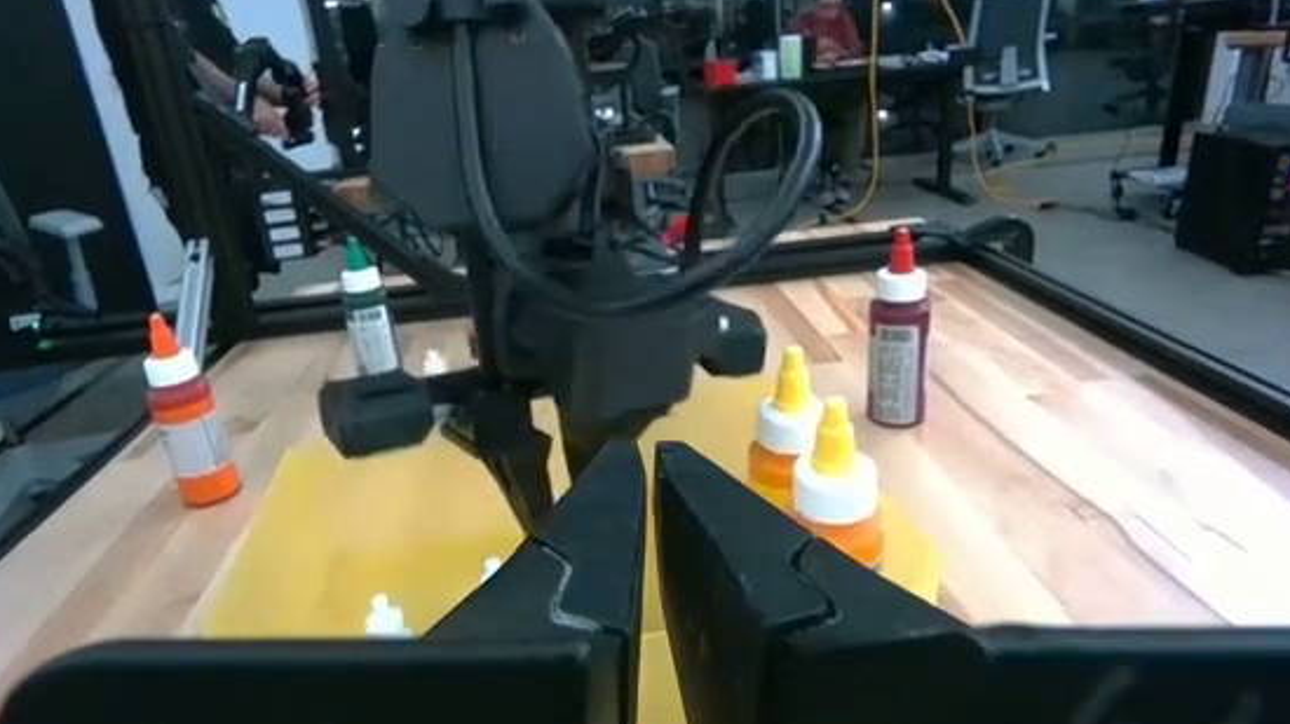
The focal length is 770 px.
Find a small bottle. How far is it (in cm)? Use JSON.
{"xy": [901, 305], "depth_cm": 44.2}
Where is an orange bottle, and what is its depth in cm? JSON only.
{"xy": [181, 404], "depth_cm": 44.4}
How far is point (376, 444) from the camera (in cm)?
26.6
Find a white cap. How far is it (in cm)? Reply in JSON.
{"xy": [833, 497], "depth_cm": 24.9}
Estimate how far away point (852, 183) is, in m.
4.517
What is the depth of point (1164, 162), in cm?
396.1
